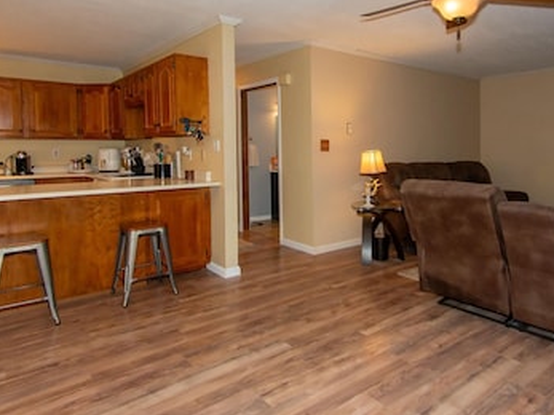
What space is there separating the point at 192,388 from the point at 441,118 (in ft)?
18.3

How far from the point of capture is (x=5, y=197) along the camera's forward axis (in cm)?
315

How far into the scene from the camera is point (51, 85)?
558 centimetres

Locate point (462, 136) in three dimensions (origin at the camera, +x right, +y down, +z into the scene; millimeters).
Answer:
(3159, -1222, 6790)

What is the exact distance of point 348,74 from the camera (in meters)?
5.07

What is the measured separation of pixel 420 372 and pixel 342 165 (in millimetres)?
3165

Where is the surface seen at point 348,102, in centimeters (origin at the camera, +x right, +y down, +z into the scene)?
(92, -134, 512)

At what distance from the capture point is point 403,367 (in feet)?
7.96

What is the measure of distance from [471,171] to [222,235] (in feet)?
14.1

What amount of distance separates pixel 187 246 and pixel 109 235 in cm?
72

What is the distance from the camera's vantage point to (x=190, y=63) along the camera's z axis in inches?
162

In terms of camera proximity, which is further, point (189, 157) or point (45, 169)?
point (45, 169)

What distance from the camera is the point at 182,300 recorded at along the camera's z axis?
357cm

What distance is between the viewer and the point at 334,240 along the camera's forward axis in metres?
5.18

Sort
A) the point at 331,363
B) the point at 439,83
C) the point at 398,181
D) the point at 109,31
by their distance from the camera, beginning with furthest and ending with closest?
the point at 439,83
the point at 398,181
the point at 109,31
the point at 331,363

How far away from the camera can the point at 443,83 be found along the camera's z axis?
20.8ft

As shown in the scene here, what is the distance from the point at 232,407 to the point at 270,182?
206 inches

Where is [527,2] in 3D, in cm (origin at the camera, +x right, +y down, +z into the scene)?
(163, -134, 250)

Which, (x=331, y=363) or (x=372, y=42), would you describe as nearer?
(x=331, y=363)

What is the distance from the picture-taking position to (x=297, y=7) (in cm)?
349

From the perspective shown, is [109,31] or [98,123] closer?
[109,31]

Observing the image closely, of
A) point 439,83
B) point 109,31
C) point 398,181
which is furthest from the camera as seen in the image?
point 439,83

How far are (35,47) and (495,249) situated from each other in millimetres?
5333
